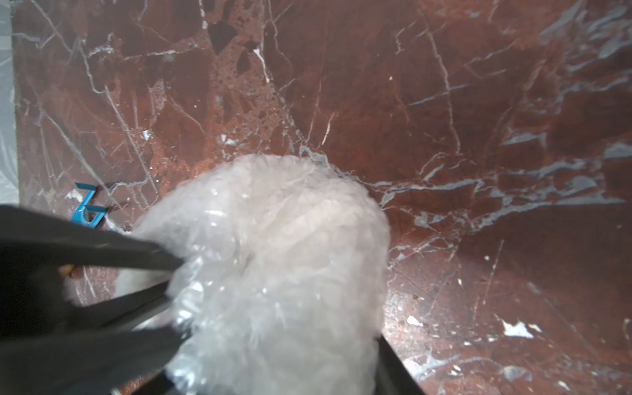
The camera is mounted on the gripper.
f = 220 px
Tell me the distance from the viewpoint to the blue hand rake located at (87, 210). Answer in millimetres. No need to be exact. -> 288 mm.
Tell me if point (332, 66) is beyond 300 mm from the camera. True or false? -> False.
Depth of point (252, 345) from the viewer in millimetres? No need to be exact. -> 67 mm.
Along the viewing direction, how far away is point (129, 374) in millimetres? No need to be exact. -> 61 mm.
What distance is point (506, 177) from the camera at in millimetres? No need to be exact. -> 114 mm.
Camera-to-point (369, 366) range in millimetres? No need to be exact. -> 69 mm.
